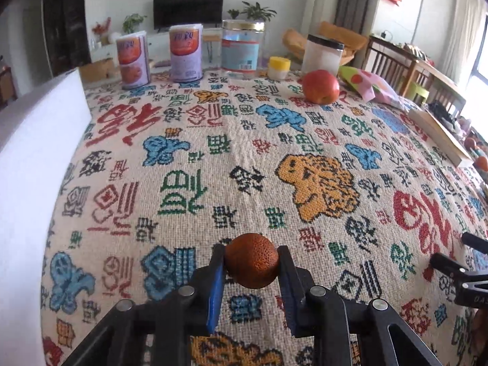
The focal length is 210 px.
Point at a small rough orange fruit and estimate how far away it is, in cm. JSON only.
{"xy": [252, 260], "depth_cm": 10.1}
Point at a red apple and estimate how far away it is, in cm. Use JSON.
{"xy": [320, 86], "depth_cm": 29.9}
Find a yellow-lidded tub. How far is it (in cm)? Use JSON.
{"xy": [280, 67], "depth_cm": 37.5}
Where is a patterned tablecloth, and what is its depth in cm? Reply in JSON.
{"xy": [219, 163], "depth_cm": 21.7}
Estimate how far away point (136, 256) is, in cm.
14.4
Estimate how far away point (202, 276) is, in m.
0.085
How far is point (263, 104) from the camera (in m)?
0.312
